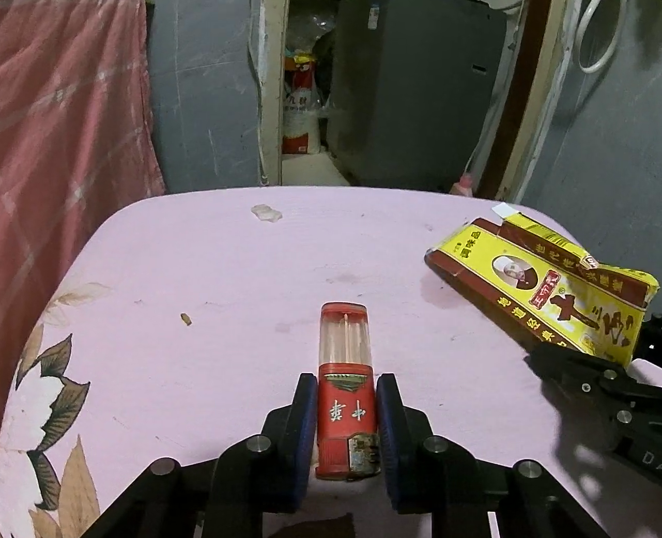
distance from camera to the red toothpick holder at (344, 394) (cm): 11.0
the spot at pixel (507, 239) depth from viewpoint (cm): 18.0
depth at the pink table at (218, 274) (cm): 17.5
